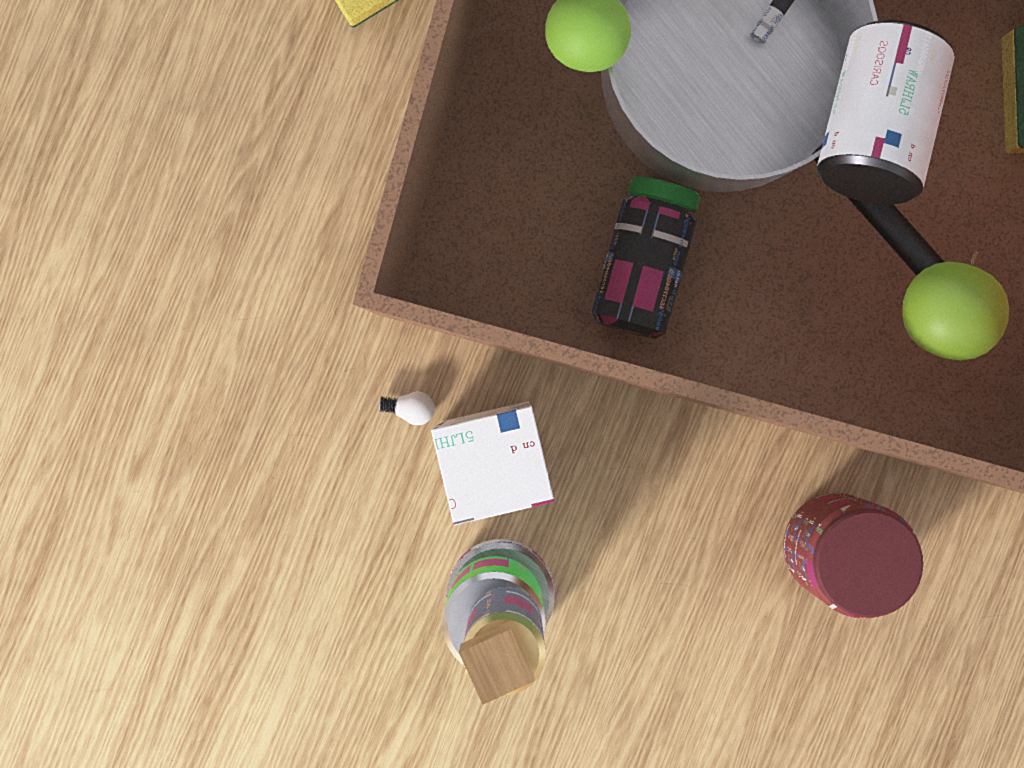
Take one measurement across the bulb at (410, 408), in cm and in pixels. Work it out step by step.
Actual span ~ 4.4 cm
Endpoints: (379, 408), (434, 408)
Span in pixels = 434 - 379 = 55 px
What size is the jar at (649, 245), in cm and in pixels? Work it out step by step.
Actual span ~ 11.8 cm
Endpoints: (626, 331), (667, 182)
Span in pixels = sqrt((667 - 626)**2 + (331 - 182)**2) = 155 px
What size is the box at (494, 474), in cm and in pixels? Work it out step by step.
Actual span ~ 7.1 cm
Endpoints: (480, 412), (503, 512)
Span in pixels = sqrt((503 - 480)**2 + (512 - 412)**2) = 103 px
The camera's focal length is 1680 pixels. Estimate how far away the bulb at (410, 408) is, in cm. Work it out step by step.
Distance = focal length * actual span / span in pixels = 1680 * 4.4 / 55 = 134.4 cm
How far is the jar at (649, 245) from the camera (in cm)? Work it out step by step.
Distance = focal length * actual span / span in pixels = 1680 * 11.8 / 155 = 127.9 cm
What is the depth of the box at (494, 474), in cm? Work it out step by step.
Distance = focal length * actual span / span in pixels = 1680 * 7.1 / 103 = 115.8 cm
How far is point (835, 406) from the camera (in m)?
1.344
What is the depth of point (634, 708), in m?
1.349
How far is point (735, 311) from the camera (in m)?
1.343
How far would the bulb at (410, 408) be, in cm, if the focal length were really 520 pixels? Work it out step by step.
Distance = focal length * actual span / span in pixels = 520 * 4.4 / 55 = 41.6 cm
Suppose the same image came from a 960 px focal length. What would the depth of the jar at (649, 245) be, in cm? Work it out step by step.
Distance = focal length * actual span / span in pixels = 960 * 11.8 / 155 = 73.1 cm
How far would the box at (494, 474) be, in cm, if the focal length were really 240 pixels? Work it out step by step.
Distance = focal length * actual span / span in pixels = 240 * 7.1 / 103 = 16.5 cm
